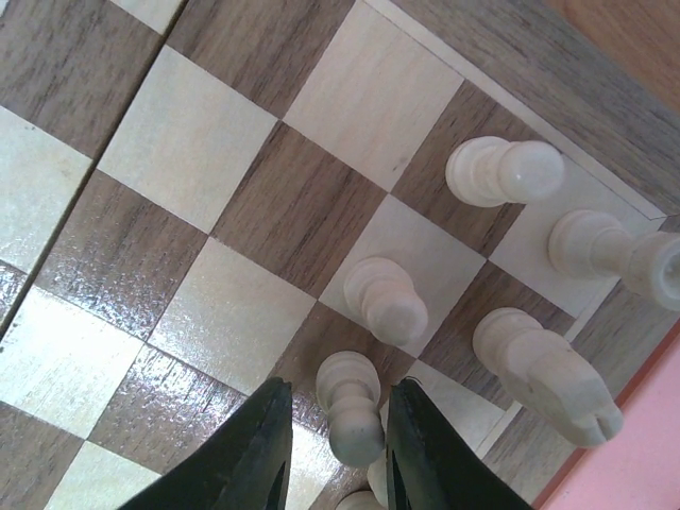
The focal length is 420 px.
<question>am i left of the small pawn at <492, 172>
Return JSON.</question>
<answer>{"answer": true}</answer>
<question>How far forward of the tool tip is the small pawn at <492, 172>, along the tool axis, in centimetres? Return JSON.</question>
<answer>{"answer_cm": 0.6}</answer>
